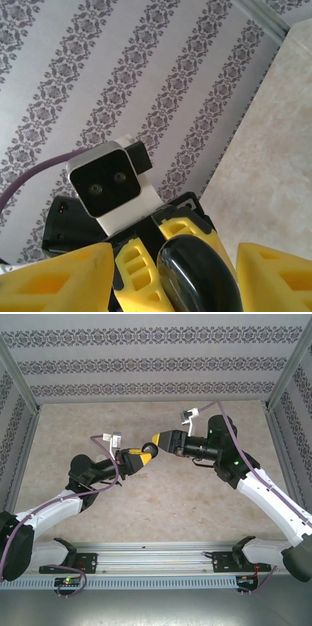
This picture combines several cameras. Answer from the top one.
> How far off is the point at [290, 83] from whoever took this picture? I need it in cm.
60.4cm.
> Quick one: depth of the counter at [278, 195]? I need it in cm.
49.6cm.
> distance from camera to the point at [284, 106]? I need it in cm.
59.0cm.
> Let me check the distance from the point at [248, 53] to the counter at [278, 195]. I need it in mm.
478mm.
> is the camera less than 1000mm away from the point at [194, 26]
Yes.
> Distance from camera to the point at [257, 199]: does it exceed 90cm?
No.
